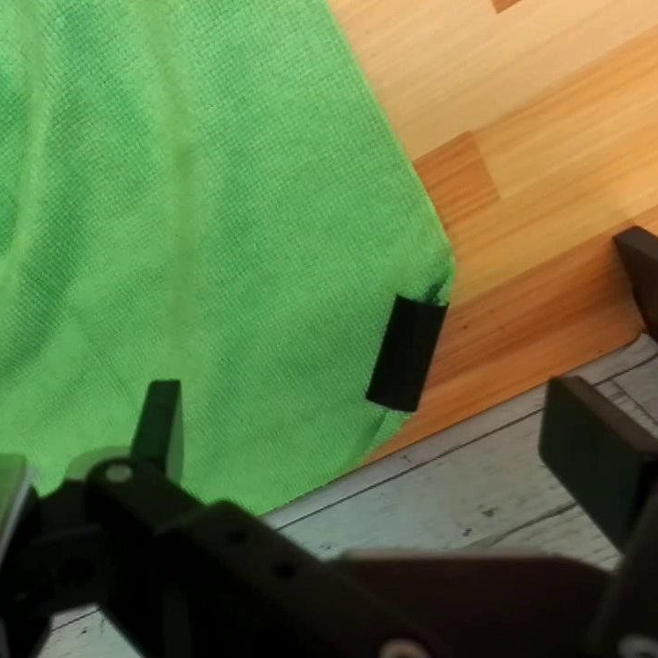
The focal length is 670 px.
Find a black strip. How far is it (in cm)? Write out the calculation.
Position in the image: (407, 355)
Edges: (381, 346), (431, 361)
Apparent size = √((431 - 381)² + (361 - 346)²) = 52 px
Actual size ≈ 2.1 cm
Distance from the camera = focal length × actual size / apparent size = 670 × 2.1 / 52 = 27.1 cm
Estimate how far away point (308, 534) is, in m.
0.30
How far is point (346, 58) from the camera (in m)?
0.24
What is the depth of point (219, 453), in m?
0.31
